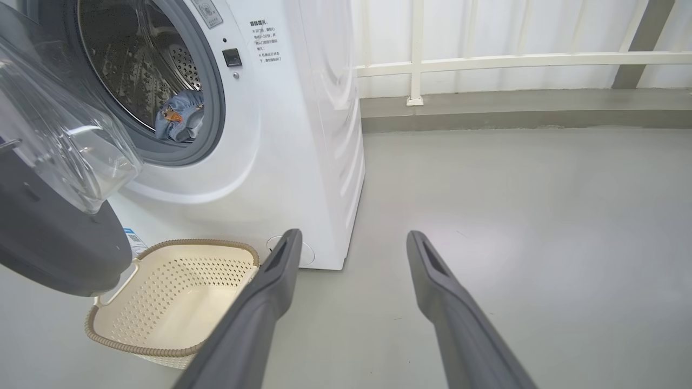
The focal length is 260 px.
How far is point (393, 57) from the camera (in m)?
1.101
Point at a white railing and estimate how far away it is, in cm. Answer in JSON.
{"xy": [623, 57], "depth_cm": 91.4}
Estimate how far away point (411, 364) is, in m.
0.422
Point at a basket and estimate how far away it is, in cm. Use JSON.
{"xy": [154, 323], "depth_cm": 53.7}
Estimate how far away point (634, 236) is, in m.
0.546
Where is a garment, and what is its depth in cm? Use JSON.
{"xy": [181, 112], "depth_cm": 50.2}
